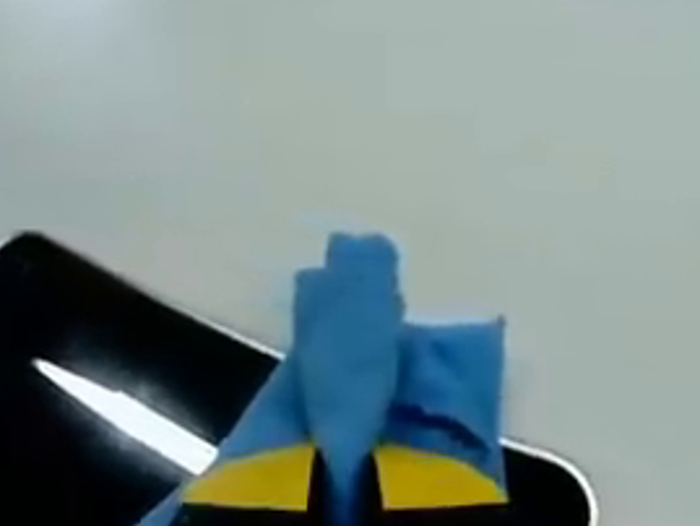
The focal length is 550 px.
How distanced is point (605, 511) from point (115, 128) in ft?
0.849

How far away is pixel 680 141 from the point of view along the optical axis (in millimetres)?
211

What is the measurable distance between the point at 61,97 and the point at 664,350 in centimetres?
32.0

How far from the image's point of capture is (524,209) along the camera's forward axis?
195mm

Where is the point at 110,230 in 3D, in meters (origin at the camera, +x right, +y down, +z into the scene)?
(-0.095, -0.011, 0.204)

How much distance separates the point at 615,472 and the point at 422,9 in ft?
0.896

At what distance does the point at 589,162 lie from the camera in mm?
207

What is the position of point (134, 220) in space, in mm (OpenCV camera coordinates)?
(-86, -16, 207)

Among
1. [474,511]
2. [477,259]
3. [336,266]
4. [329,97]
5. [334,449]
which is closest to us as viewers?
[474,511]

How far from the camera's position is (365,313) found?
129mm

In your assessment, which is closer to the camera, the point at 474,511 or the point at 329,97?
the point at 474,511

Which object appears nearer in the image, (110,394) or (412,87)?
(110,394)

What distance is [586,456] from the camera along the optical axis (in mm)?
135

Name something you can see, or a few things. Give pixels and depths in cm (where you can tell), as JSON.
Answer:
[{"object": "mirror", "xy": [1, 462]}, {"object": "cloth", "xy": [363, 360], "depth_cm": 12.2}]

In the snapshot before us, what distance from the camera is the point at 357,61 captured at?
0.268 m

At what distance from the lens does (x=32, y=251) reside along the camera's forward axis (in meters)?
0.191

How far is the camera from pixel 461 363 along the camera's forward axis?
0.433 ft

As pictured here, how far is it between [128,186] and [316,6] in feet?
0.579
